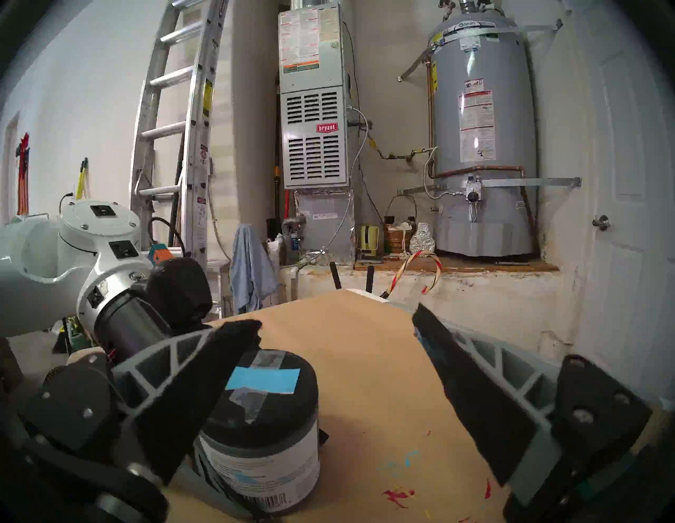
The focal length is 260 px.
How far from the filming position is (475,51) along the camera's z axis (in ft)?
3.979

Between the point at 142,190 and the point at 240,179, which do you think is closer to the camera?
the point at 142,190

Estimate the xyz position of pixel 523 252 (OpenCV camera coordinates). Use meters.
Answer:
(1.108, -0.014, 1.382)

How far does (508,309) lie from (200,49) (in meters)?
2.075

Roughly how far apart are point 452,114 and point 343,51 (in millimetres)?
708

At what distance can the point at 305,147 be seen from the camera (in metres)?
1.347

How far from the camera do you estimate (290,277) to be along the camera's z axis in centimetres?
145.1

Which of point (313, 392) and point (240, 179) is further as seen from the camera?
point (240, 179)

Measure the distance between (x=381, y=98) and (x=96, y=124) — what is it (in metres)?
2.287

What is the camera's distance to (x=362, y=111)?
76.57 inches

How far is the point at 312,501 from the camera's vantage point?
0.138 meters

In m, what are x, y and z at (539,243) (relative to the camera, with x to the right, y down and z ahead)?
(1.271, -0.073, 1.435)

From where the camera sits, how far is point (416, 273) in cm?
131.7

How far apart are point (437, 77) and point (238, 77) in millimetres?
1205

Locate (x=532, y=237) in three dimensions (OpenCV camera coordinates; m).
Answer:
(1.178, -0.108, 1.388)

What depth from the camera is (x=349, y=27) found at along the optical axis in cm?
144.5

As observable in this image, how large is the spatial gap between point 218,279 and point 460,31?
198.5 centimetres

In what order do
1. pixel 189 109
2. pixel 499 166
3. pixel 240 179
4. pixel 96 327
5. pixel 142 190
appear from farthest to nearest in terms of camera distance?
pixel 240 179 > pixel 499 166 > pixel 142 190 > pixel 189 109 > pixel 96 327

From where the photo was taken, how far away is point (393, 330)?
1.160 ft

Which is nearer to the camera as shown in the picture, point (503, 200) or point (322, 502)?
point (322, 502)

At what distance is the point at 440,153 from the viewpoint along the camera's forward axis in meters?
1.505

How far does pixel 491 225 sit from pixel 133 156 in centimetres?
190.7

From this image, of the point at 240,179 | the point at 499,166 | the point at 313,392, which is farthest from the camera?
the point at 240,179
